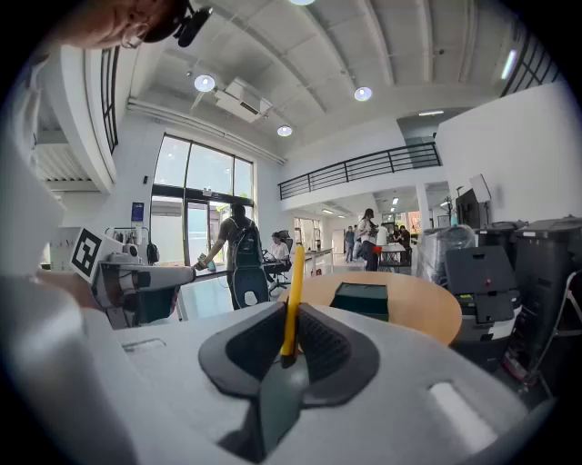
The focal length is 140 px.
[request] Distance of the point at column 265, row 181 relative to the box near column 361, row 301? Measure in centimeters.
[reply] 555
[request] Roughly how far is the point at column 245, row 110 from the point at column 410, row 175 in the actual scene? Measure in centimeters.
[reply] 552
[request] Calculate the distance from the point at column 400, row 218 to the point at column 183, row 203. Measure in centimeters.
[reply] 948
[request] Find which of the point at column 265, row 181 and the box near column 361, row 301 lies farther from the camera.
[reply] point at column 265, row 181
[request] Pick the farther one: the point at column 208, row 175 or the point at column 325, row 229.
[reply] point at column 325, row 229
